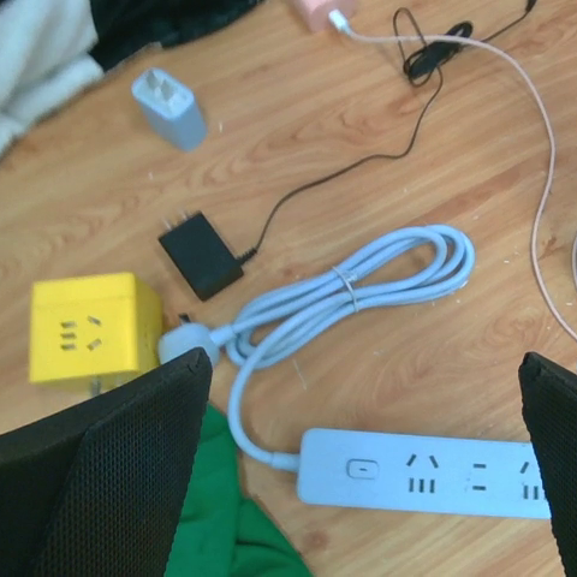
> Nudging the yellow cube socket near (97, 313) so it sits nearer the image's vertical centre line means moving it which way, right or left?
right
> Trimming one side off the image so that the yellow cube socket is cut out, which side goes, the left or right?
left
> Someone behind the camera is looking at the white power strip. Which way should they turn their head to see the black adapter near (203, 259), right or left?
left
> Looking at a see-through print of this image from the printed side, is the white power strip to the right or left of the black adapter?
right
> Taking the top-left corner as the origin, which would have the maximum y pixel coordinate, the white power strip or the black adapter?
the white power strip
